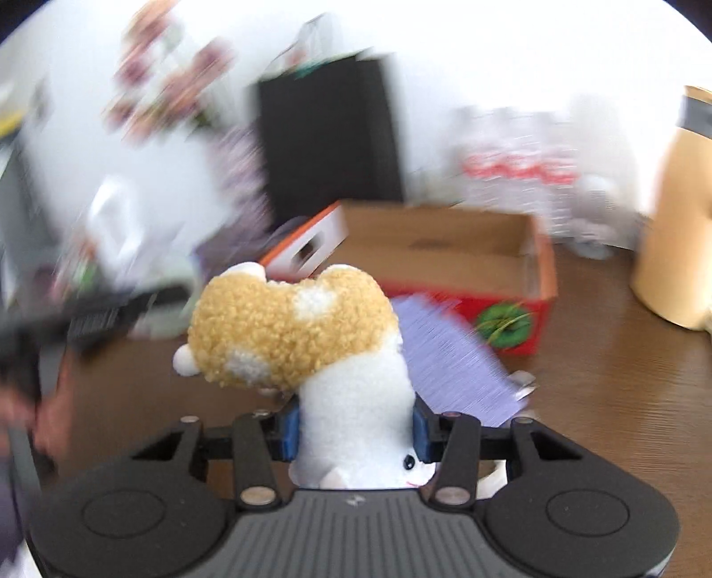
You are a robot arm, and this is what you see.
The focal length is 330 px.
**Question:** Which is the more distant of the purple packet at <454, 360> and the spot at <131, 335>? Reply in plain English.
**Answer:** Looking at the purple packet at <454, 360> and the spot at <131, 335>, the one further back is the spot at <131, 335>.

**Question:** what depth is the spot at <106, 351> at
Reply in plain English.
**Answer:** The spot at <106, 351> lies at roughly 426 millimetres from the camera.

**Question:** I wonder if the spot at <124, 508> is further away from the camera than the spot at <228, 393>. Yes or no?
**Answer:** no

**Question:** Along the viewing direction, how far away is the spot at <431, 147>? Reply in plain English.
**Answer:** The spot at <431, 147> lies at roughly 532 millimetres from the camera.

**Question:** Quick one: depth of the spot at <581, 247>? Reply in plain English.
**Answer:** The photo places the spot at <581, 247> at a depth of 456 millimetres.

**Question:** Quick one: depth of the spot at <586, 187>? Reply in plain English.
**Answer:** The estimated depth of the spot at <586, 187> from the camera is 400 millimetres.

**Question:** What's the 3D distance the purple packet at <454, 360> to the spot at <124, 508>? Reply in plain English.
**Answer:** The purple packet at <454, 360> and the spot at <124, 508> are 247 millimetres apart.

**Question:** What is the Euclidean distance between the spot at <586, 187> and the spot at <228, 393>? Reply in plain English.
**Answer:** The distance from the spot at <586, 187> to the spot at <228, 393> is 579 millimetres.

